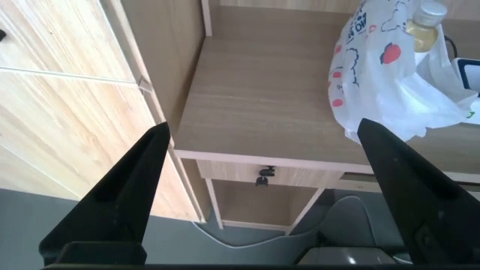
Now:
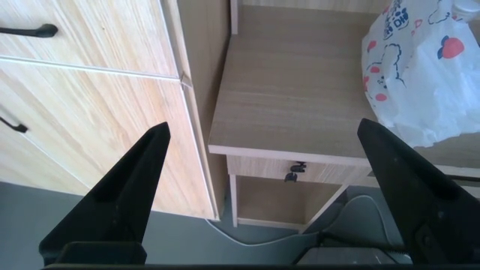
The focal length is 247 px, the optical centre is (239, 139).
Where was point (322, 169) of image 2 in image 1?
[294, 172]
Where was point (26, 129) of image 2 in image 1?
out of view
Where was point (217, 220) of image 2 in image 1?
[203, 222]
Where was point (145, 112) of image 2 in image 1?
[110, 116]
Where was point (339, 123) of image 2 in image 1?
[308, 126]
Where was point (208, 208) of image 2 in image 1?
[191, 211]
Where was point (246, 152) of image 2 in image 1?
[211, 157]
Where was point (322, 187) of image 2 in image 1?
[301, 190]
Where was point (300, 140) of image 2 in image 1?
[267, 144]
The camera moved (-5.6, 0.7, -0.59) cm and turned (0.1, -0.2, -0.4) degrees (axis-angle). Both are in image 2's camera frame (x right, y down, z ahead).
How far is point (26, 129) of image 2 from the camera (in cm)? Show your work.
Match in image 1: out of view, so can't triangulate
Depth by eye ~ 54.2 cm
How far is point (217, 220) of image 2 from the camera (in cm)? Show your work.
Match in image 1: (203, 222)
Lens distortion: small
Without the rotation = (203, 222) rotated by (-0.1, 0.2, 0.4) degrees = (203, 222)
Parallax in x = 203 - 217 = -14 px
Pixels from centre = 203 - 239 = -36 px
Depth = (focal length * move right - pixels from centre * move ahead) / parallax = (247 * (-5.6) - (-36) * (-0.59)) / (-14) = (-1383.2 - 21.24) / (-14) = -1404.44 / (-14) = 100.3 cm
